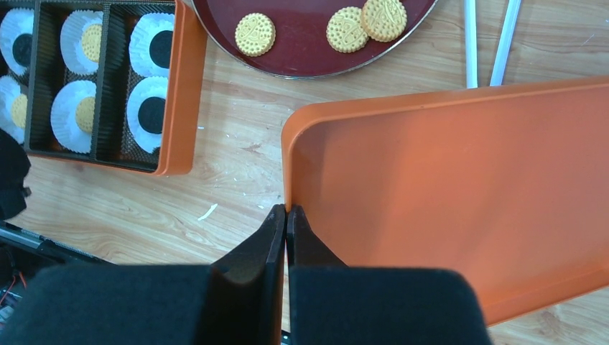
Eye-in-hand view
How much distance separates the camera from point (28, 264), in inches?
17.5 in
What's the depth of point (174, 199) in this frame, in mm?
399 mm
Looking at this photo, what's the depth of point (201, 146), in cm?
38.9 cm
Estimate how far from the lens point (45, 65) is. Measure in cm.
40.7 cm
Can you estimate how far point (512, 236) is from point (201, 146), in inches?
13.2 in
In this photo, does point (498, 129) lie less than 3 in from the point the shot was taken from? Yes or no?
No
